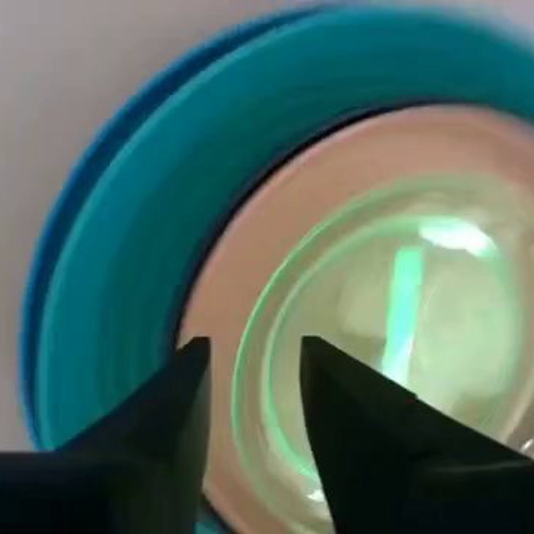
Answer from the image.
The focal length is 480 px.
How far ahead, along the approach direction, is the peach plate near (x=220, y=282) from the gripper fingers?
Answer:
6.1 centimeters.
